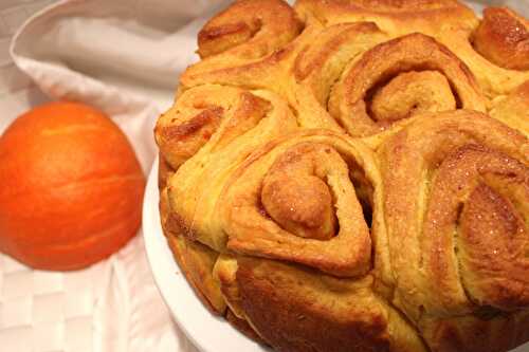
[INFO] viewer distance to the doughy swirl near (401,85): 47.6 cm
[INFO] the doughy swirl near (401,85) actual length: 7.3 cm
